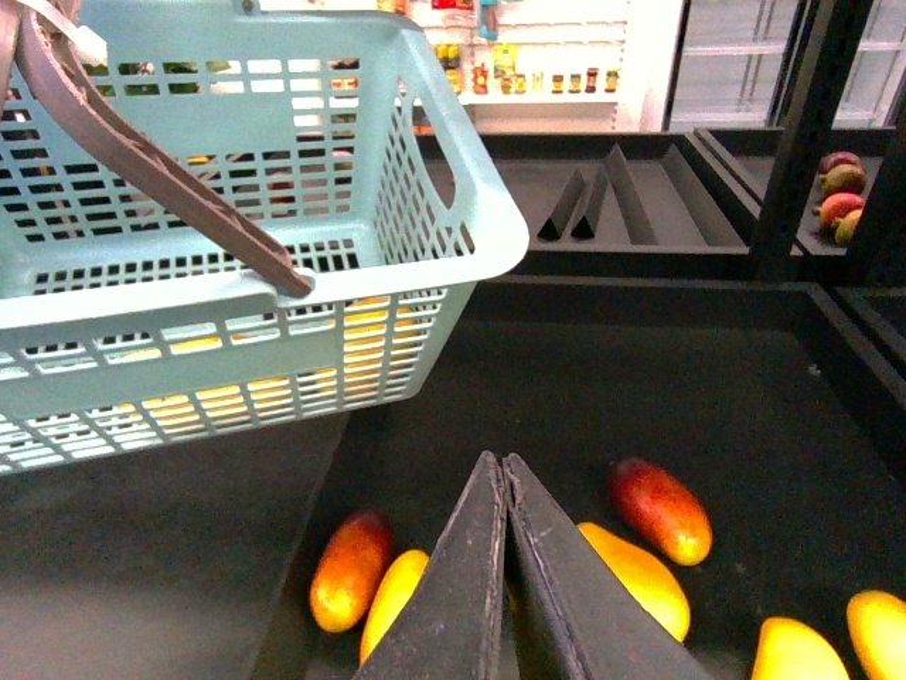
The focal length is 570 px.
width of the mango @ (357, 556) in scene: 56 mm
